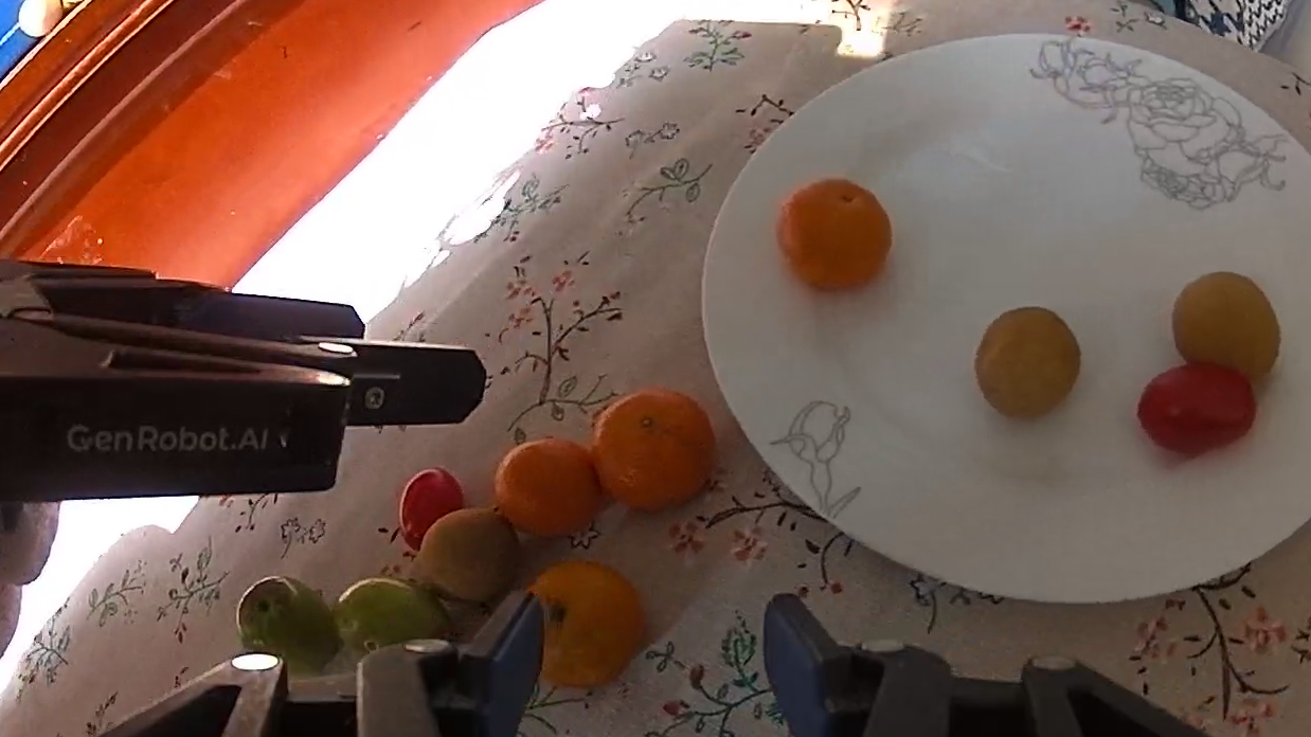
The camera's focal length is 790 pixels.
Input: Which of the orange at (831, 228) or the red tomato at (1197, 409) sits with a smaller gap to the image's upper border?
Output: the orange
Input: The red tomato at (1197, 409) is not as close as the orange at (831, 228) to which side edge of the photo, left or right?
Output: left
